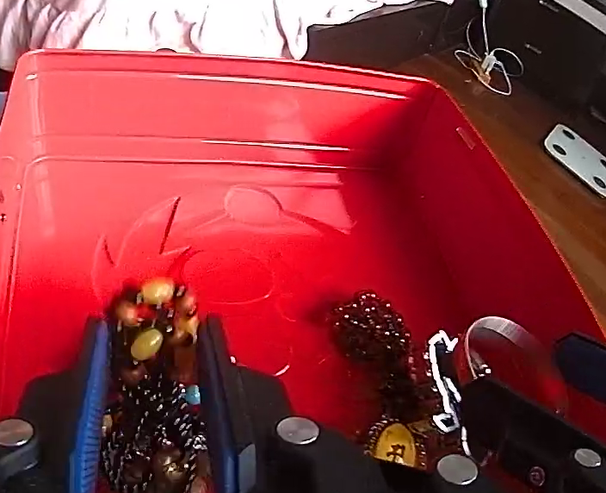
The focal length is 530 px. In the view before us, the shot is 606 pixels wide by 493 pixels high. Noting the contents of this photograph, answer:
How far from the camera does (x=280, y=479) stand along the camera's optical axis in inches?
2.94

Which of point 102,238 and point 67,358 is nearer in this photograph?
point 67,358

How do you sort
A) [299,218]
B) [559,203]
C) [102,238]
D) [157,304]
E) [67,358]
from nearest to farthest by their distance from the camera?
1. [157,304]
2. [67,358]
3. [102,238]
4. [299,218]
5. [559,203]

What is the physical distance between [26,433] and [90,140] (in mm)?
210

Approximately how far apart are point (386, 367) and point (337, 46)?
3.786 ft

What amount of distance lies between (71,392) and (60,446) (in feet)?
0.043

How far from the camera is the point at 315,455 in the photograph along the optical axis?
75 mm

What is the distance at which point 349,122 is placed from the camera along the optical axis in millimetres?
292

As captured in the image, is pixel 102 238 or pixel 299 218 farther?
pixel 299 218

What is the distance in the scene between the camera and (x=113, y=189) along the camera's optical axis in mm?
253

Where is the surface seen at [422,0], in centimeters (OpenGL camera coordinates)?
(40.7, 72.8, -148.9)

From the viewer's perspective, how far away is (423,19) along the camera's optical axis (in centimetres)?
157.1

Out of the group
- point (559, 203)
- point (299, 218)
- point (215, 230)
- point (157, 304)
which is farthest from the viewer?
point (559, 203)

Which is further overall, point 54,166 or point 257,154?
point 257,154

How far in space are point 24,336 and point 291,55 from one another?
913 mm

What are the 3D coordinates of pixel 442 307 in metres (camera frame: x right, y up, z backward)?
(0.073, -0.032, -0.269)

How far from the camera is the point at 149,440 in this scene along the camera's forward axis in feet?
0.478

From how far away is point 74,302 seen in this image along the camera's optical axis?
20.5cm

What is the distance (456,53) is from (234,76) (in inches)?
75.20

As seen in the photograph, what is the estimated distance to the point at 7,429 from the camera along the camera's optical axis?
6.9cm

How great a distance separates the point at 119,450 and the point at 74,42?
71.4 centimetres

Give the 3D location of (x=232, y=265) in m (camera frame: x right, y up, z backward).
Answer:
(-0.032, -0.009, -0.245)

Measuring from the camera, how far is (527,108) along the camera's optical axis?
1.776 m
